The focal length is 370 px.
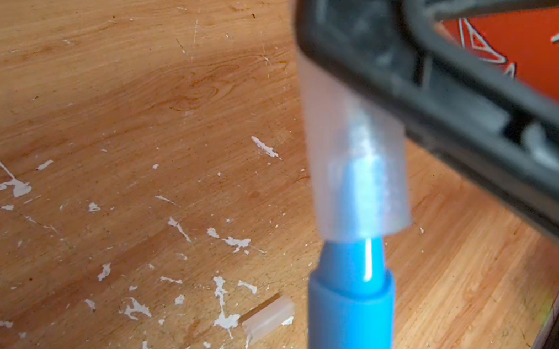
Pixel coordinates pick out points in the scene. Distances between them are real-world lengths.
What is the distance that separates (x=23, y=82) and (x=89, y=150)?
70mm

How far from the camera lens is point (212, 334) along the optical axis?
25.8cm

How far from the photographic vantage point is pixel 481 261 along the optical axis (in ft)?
1.14

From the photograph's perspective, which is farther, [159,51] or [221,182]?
[159,51]

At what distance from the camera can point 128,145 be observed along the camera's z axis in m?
0.31

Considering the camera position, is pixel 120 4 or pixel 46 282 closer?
pixel 46 282

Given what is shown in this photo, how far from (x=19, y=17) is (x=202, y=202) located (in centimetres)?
20.3

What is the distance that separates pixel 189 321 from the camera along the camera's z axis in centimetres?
25.9

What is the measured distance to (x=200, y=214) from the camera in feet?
0.98

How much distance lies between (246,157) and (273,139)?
3.4cm

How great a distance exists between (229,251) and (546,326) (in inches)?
12.60

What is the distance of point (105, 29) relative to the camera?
362 millimetres

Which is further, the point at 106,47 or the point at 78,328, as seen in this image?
the point at 106,47

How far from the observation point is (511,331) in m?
0.32

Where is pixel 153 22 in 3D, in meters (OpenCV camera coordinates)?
(-0.114, -0.132, 0.381)

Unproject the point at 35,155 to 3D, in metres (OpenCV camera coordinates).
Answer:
(-0.165, -0.011, 0.291)

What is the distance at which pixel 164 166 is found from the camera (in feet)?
1.02
